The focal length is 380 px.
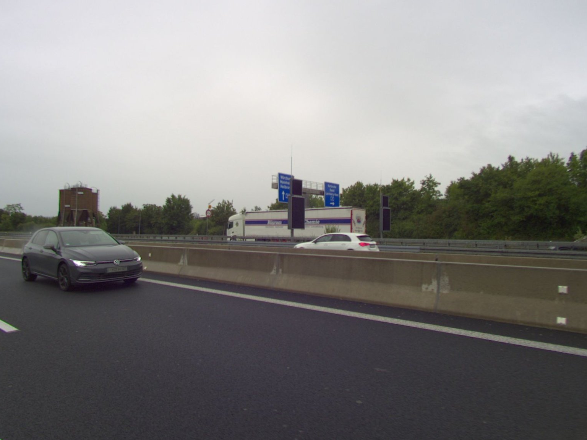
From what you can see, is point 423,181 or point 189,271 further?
point 423,181

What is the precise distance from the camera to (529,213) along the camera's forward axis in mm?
46070

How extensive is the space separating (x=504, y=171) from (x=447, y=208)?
31.1 feet

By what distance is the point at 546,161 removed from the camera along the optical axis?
51.7 m

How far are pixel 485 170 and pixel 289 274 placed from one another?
54197mm

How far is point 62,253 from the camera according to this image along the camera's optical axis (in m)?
9.04

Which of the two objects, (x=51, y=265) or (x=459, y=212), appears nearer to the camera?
(x=51, y=265)

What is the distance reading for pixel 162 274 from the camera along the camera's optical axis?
1105 centimetres

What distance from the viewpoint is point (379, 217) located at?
117ft

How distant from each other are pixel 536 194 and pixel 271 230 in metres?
30.7

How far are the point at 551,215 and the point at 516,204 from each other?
4092 millimetres

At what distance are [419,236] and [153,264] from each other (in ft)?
176

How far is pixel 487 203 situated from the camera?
1991 inches

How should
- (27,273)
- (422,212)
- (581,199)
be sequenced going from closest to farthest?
1. (27,273)
2. (581,199)
3. (422,212)

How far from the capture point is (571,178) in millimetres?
45719

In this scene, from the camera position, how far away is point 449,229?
5632 cm

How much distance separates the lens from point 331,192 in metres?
55.3

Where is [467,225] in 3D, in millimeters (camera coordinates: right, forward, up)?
(23768, 54467, -709)

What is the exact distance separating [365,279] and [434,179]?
6160 cm

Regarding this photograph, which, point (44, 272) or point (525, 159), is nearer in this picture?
point (44, 272)

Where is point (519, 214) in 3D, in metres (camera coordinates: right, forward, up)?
(26.78, 47.52, 0.71)

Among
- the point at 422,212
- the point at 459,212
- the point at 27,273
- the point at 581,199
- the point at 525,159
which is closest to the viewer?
the point at 27,273

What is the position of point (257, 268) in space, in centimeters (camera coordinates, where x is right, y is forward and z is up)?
(-87, 898, -111)
